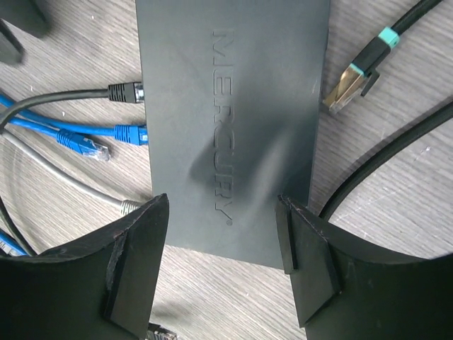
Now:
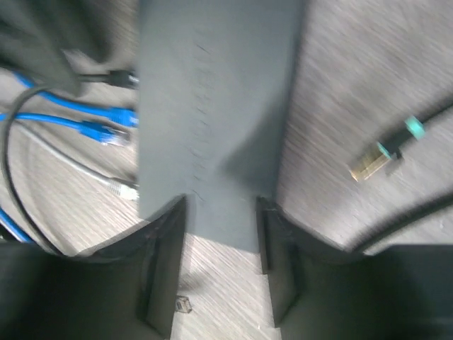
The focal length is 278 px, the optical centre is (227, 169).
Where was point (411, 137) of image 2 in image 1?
[384, 47]
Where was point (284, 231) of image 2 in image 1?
on the gripper
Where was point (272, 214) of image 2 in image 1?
on the gripper
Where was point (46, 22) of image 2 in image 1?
out of view
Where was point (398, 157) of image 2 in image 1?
[374, 75]
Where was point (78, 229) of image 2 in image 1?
[53, 214]
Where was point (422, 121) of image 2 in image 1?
[395, 29]
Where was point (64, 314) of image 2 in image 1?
on the gripper
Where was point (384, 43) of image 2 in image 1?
out of view
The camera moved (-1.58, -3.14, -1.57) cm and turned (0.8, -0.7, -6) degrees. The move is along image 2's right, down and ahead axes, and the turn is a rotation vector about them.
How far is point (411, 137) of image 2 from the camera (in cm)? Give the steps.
Same point in image 1: (384, 47)
Lens distortion: small
Without the rotation = (384, 47) rotated by (-0.8, 0.7, 6) degrees = (399, 68)
Shift in y = 68 − 137 = -69 px
Pixels from centre = 68 − 169 = -101 px
Depth = (focal length × move down − pixels from centre × move ahead) / shift = (278 × (-3.14) − (-101) × (-1.57)) / (-69) = (-872.92 − 158.57) / (-69) = -1031.49 / (-69) = 14.9 cm
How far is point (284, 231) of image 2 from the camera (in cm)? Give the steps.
Same point in image 1: it moves with the camera, so can't triangulate
Estimated depth ≈ 9.4 cm
